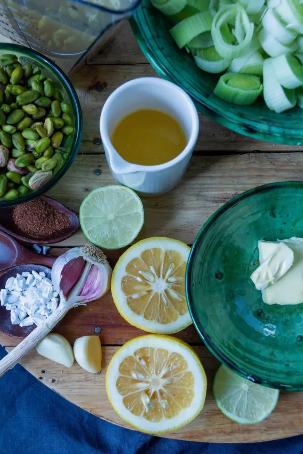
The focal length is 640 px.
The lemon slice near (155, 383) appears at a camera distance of 0.45 m.
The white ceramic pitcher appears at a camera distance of 0.43 m.
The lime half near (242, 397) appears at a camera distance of 0.45 m.
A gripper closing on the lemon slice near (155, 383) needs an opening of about 0.07 m.
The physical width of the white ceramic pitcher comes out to 0.06 m.
